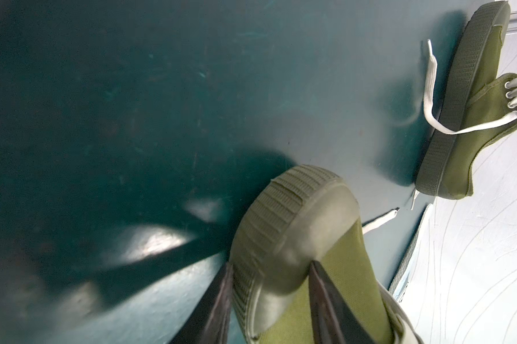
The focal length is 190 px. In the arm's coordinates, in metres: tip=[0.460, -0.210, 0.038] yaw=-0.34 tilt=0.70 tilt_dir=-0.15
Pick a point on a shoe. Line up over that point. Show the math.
Shoe: at (488, 106)
Going straight down, the gripper lands at: (270, 275)
Error right in the picture ≈ 0.317 m
Error up in the picture ≈ 0.064 m
Picture right, in the arm's axes = (cos(yaw), sin(yaw)) = (cos(-0.34), sin(-0.34)) = (0.943, -0.333)
Picture up, in the arm's axes = (-sin(yaw), cos(yaw)) = (0.333, 0.943)
Move = error right · picture right + error up · picture up = 0.317 · (0.943, -0.333) + 0.064 · (0.333, 0.943) = (0.320, -0.045) m
New position = tip + move = (0.460, -0.210) + (0.320, -0.045) = (0.780, -0.255) m
Length of the move = √(0.320² + (-0.045)²) = 0.323 m
Lined up to begin with (within 0.02 m)? 0.323 ≥ 0.02, so no
